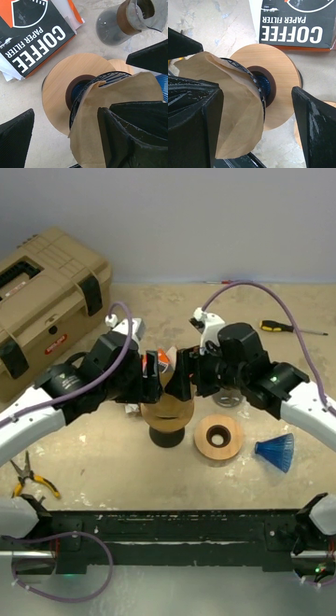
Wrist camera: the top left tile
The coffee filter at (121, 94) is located 5 centimetres from the end effector's fingertips.
